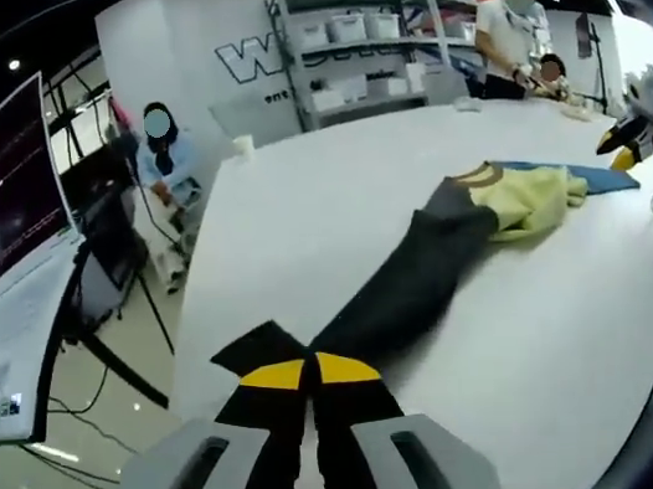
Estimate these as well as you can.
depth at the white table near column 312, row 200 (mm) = 458
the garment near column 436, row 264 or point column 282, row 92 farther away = point column 282, row 92
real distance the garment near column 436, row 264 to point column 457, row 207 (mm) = 135
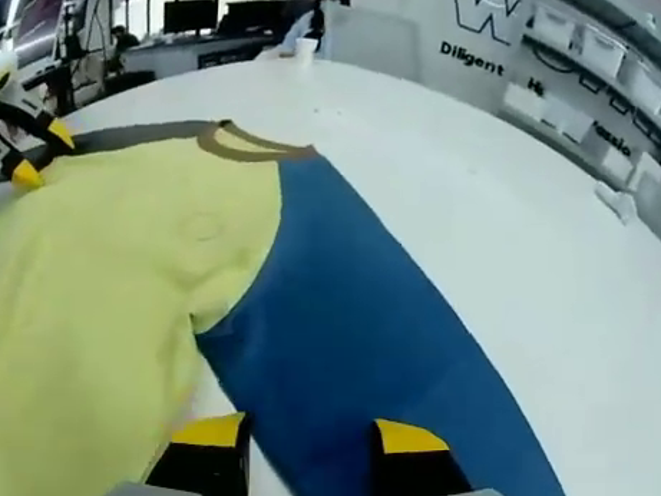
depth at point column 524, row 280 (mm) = 209
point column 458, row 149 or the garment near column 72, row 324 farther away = point column 458, row 149
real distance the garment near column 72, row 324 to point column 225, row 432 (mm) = 117
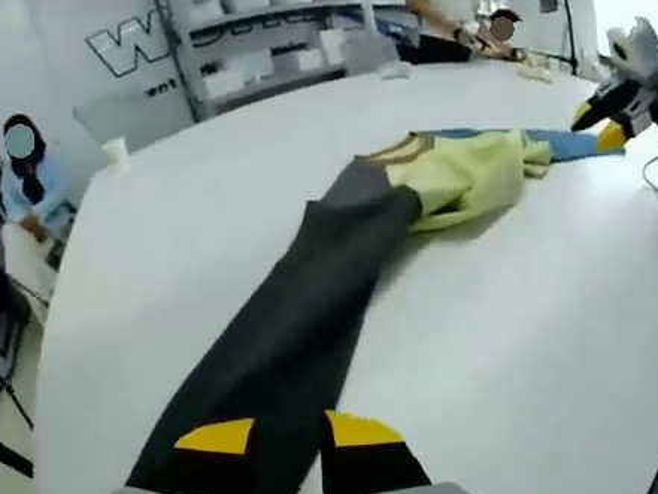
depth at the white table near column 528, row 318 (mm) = 184
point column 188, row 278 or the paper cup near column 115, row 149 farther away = paper cup near column 115, row 149
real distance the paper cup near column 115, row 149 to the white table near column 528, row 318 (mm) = 902
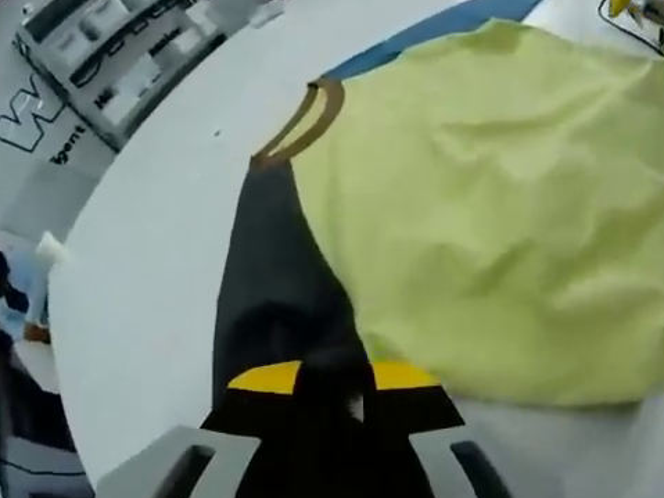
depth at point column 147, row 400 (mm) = 194
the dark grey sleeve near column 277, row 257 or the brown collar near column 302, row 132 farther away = brown collar
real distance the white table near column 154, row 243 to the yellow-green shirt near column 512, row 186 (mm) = 350
